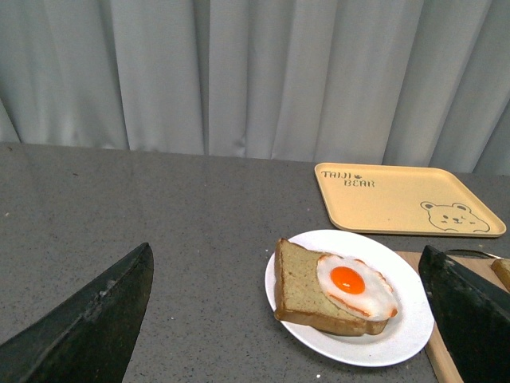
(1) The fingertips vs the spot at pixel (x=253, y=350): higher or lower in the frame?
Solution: Higher.
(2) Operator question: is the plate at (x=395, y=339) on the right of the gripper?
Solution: Yes.
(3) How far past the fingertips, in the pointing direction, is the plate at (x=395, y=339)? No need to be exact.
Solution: 14 centimetres.
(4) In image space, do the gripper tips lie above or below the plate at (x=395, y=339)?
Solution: Above.
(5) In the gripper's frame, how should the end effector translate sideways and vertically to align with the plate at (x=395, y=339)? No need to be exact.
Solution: 15 centimetres to the right, 24 centimetres down.
